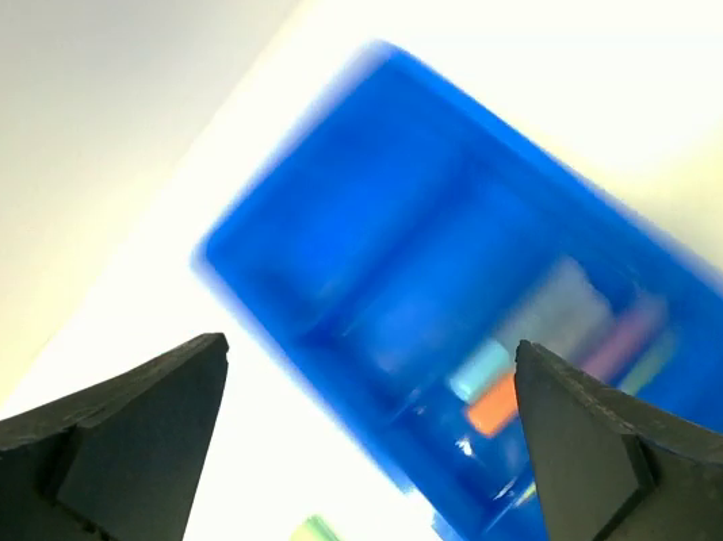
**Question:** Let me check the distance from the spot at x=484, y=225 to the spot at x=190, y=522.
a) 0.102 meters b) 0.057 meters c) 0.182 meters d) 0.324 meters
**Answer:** d

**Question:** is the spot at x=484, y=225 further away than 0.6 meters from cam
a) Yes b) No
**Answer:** b

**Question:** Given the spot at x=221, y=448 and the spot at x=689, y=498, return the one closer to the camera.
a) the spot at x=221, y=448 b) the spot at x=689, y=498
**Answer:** b

